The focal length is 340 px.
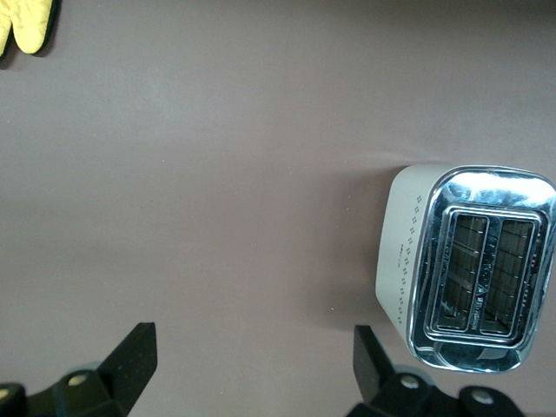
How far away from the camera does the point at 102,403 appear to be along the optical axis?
9.3 centimetres

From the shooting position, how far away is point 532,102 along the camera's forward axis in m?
0.530

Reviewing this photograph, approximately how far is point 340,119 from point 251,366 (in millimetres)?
458

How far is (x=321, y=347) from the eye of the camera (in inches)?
23.42

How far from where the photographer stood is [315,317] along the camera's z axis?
0.588 meters

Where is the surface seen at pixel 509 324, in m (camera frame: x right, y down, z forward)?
(0.280, 0.140, 0.406)

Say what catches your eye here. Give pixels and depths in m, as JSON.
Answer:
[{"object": "toaster", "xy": [473, 266], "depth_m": 0.397}]

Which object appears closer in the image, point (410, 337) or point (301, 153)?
point (410, 337)

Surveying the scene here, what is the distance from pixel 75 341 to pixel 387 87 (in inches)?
27.68

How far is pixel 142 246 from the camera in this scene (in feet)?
1.903

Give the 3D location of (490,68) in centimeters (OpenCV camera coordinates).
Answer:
(33.2, -22.4, 52.5)

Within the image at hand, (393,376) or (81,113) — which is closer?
(393,376)

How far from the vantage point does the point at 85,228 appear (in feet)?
1.898

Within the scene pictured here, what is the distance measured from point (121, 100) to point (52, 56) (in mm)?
130

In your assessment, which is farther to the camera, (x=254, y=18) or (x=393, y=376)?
(x=254, y=18)

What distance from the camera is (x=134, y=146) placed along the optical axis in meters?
0.557

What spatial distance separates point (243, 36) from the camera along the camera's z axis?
530 mm

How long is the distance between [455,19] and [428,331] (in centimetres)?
46.7
